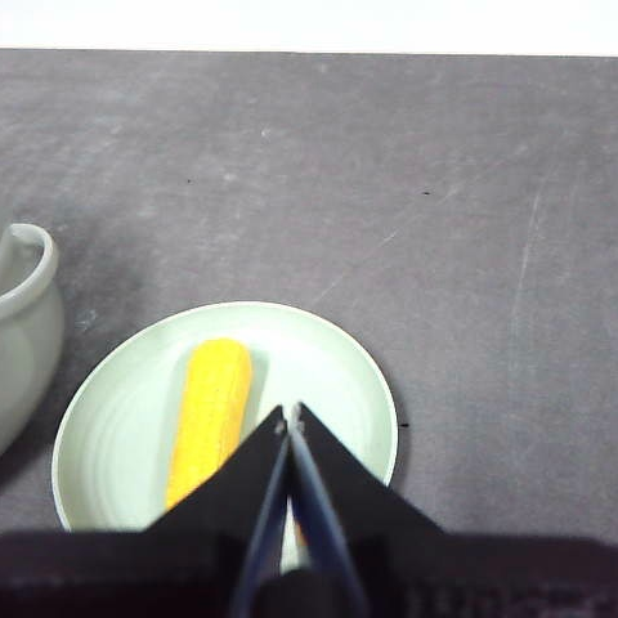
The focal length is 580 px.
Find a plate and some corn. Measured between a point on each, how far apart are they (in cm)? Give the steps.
Plate: at (119, 425), depth ≈ 37.4 cm
Corn: at (219, 374), depth ≈ 35.4 cm
Offset across the image ≈ 7.6 cm
Depth offset = 37.4 - 35.4 = 2.0 cm
Distance = √(offset across the image² + depth offset²) = √(7.6² + 2.0²) = 7.9 cm
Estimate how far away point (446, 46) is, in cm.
72.3
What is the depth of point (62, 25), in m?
0.798
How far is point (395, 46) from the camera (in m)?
0.735
